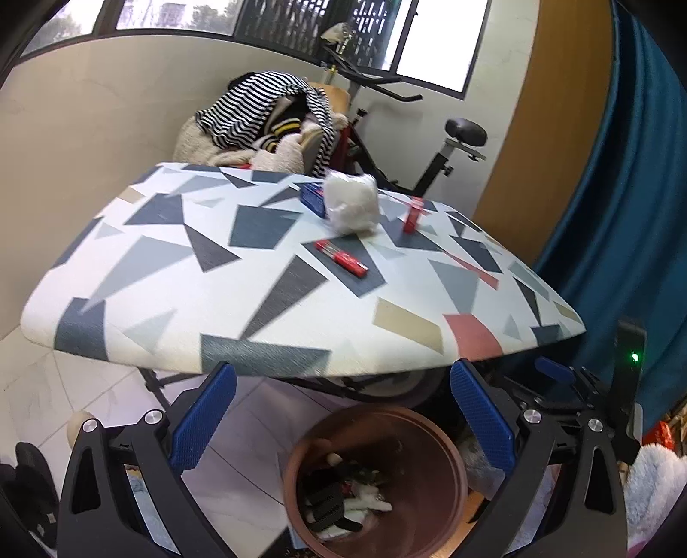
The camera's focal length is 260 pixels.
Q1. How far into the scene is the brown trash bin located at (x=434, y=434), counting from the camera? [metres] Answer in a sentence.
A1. The distance between the camera and the brown trash bin located at (x=434, y=434) comes out to 0.343 m.

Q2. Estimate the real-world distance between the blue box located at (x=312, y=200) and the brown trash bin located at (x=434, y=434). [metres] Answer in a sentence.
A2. A straight line from the blue box located at (x=312, y=200) to the brown trash bin located at (x=434, y=434) would be 0.452 m long.

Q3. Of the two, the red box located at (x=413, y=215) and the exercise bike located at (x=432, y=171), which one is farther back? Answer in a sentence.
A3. Between the red box located at (x=413, y=215) and the exercise bike located at (x=432, y=171), the more distant from the lens is the exercise bike.

